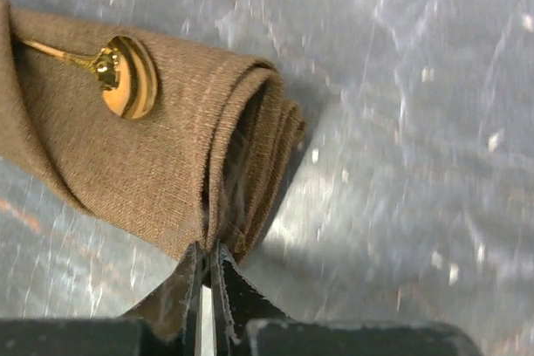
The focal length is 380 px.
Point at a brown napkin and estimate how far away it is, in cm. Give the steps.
Location: (145, 172)
Edges: (74, 207), (117, 26)
Span in the image = √((117 − 74)² + (207 − 26)²) = 186 px
True span ≈ 8.7 cm
Distance from the camera = focal length × true span / span in the image = 380 × 8.7 / 186 = 17.8 cm
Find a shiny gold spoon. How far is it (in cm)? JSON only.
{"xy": [122, 65], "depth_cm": 14.6}
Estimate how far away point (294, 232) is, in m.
0.147
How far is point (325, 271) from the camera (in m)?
0.141
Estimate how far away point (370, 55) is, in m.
0.134
